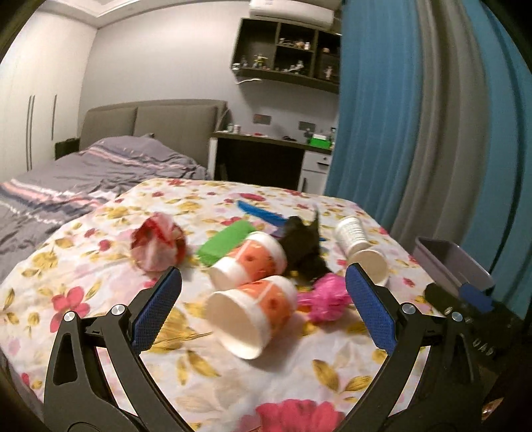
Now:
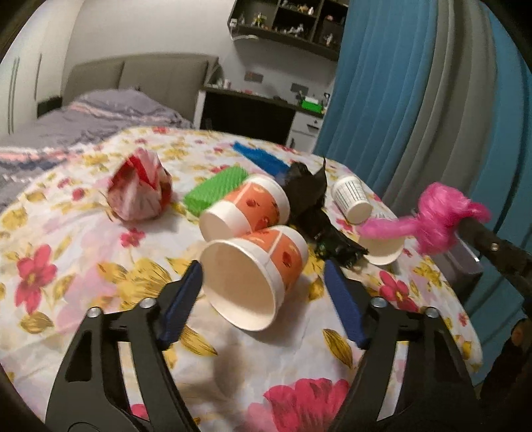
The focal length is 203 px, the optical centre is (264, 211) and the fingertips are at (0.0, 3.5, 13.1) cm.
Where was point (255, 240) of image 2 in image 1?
[247, 290]
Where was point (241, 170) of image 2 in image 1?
[247, 224]
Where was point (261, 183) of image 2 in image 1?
[259, 240]
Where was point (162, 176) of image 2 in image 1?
[177, 235]
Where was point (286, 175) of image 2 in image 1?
[284, 228]
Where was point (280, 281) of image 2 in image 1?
[266, 321]
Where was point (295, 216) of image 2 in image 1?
[292, 263]
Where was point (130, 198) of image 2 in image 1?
[151, 253]
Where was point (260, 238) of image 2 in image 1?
[252, 288]
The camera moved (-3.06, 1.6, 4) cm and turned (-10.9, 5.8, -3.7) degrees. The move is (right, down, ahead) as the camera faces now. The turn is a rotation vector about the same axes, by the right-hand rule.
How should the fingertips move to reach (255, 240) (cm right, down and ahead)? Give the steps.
Same point in image 1: (247, 290)
Lens distortion: small
Corrected for the turn = (247, 290) rotated by (10.9, -5.8, 3.7) degrees = (224, 247)
Shift in x = 224 − 255 = -31 px
Pixels from centre = 224 − 264 = -40 px
Depth = (focal length × move right − pixels from centre × move ahead) ÷ shift = (203 × (-3.06) − (-40) × 4) ÷ (-31) = (-621.18 − (-160)) ÷ (-31) = -461.18 ÷ (-31) = 14.9 cm
Right of the camera = (x − centre x) × depth ÷ focal length = (255 − 264) × 14.9 ÷ 203 = -0.7 cm
Down from the camera = (y − centre y) × depth ÷ focal length = (240 − 211) × 14.9 ÷ 203 = 2.1 cm
From the fingertips = (right, down, depth) − fingertips = (-0.7, 2.1, 14.9) − (0.0, 3.5, 13.1) = (-0.7, -1.4, 1.8) cm
Would closing now pinch that exact spot? no
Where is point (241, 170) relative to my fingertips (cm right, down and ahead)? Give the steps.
Same point in image 1: (247, 224)
Lens distortion: too large to triangulate
Depth by eye ≈ 32.4 cm
Right of the camera ≈ -3.8 cm
Down from the camera ≈ -6.7 cm
From the fingertips = (right, down, depth) − fingertips = (-3.8, -6.7, 32.4) − (0.0, 3.5, 13.1) = (-3.8, -10.2, 19.3) cm
Would closing now pinch that exact spot? no
